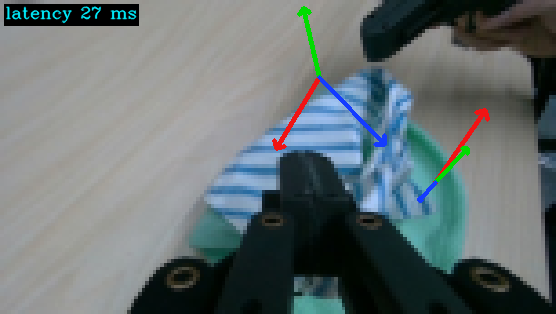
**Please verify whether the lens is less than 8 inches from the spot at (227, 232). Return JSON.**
{"result": true}

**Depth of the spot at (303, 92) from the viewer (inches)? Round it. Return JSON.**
{"result_in": 10}

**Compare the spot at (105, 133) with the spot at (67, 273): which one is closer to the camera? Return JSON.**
{"result": "spot at (67, 273)"}

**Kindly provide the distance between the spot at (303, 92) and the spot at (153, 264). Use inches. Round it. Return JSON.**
{"result_in": 7}

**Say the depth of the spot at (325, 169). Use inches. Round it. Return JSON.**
{"result_in": 4}

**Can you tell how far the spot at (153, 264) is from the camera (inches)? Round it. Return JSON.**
{"result_in": 6}

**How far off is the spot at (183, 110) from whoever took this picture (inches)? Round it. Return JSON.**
{"result_in": 9}

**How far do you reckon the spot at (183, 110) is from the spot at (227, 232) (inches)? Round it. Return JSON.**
{"result_in": 4}

